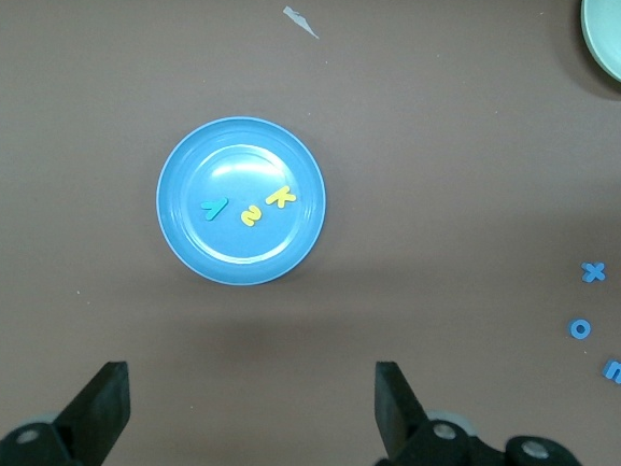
Q1. Would a 50 centimetres advance of the TCP along its approach vector fall short of the blue plate at pixel (241,201)?
A1. no

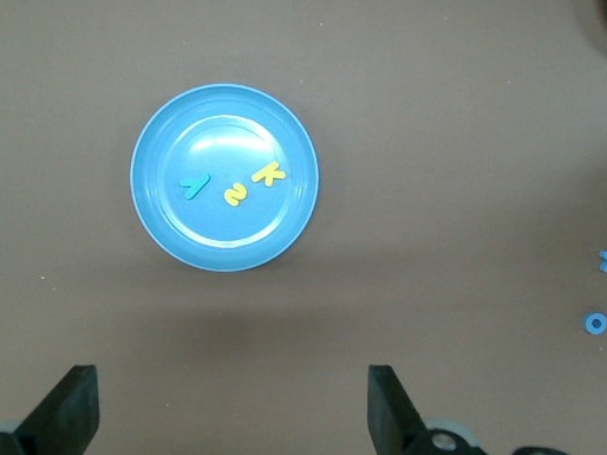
Q2. Would a 70 centimetres advance of the TCP along its approach vector fall short of the blue plate at pixel (224,163)?
A2. no

